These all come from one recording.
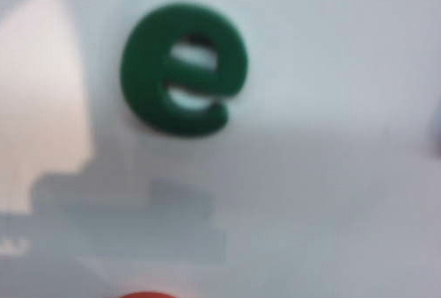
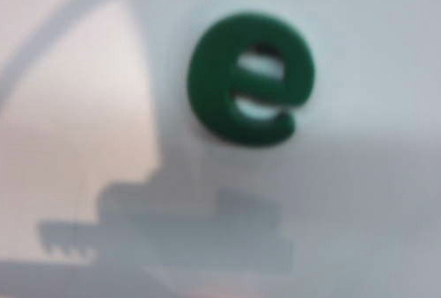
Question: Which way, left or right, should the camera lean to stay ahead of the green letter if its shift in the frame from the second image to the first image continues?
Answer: left

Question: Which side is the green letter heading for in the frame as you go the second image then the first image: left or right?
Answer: left

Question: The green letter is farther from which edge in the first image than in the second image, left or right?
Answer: right

